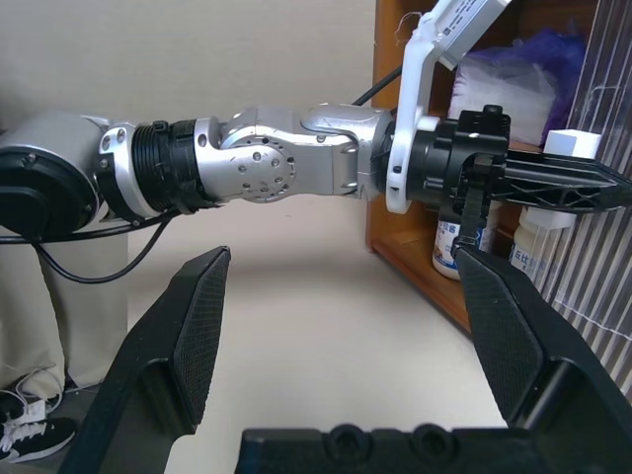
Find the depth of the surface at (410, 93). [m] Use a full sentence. Seen from the camera, the surface at (410, 93) lies at a depth of 0.203 m.
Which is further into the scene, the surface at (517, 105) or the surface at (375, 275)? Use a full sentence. When the surface at (517, 105) and the surface at (375, 275) are compared by camera distance, the farther is the surface at (375, 275).
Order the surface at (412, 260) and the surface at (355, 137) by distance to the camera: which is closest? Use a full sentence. Weighing the surface at (412, 260) against the surface at (355, 137) for camera distance, the nearer is the surface at (355, 137).
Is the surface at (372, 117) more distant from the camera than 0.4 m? no
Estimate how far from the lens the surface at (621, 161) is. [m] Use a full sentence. The range from the camera to the surface at (621, 161) is 0.197 m.
